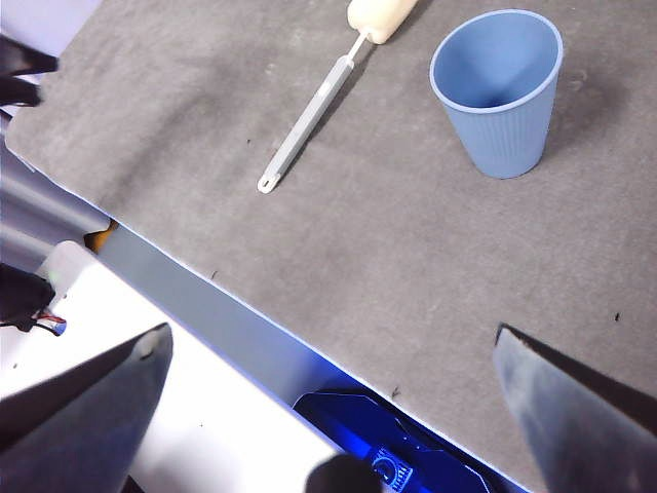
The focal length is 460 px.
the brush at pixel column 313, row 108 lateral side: left
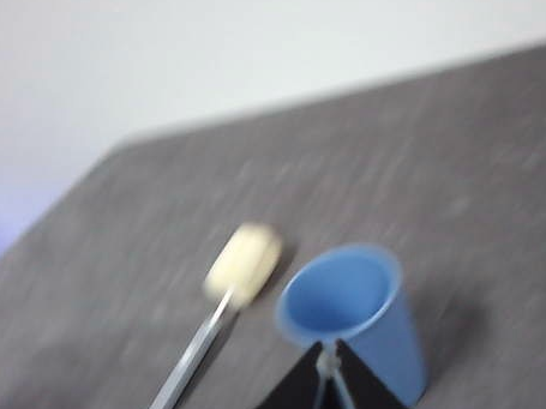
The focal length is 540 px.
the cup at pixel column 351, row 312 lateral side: right
